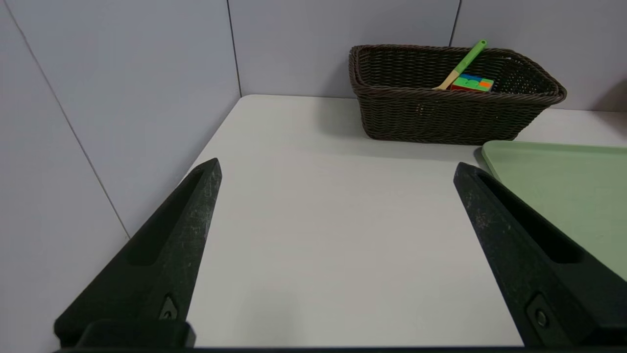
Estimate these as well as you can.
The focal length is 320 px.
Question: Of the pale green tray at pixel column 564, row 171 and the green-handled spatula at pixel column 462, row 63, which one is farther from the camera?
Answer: The more distant is the green-handled spatula.

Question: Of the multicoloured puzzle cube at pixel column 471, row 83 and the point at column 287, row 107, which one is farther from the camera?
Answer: The more distant is the point at column 287, row 107.

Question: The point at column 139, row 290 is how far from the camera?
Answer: The point at column 139, row 290 sits about 67 millimetres away.

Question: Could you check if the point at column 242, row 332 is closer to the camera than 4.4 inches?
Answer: Nope.

